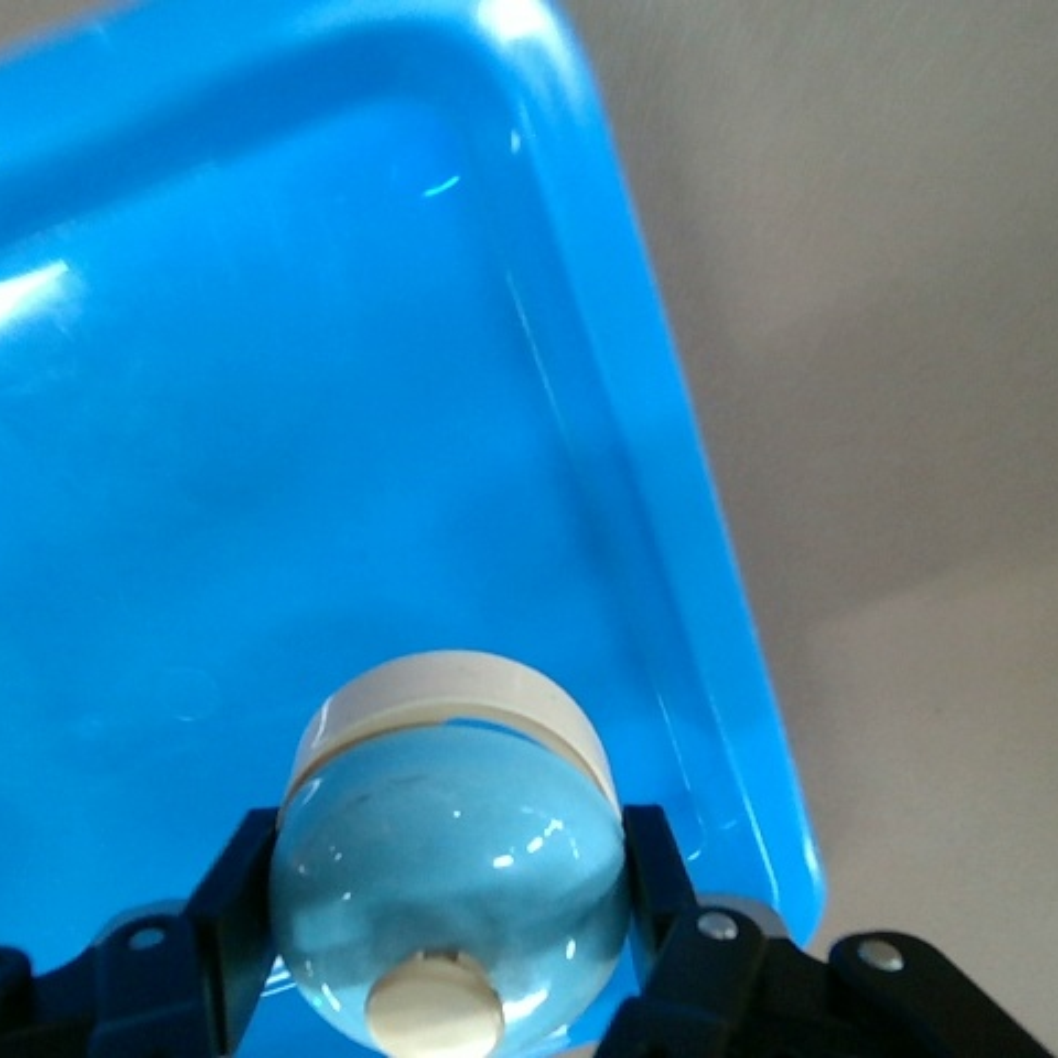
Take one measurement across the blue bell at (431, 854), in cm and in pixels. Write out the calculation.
True span ≈ 5.3 cm
Endpoints: (274, 854), (624, 854)
Span in the image = 624 - 274 = 350 px
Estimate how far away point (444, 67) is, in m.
0.151
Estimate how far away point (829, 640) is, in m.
0.223
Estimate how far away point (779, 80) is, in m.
0.170
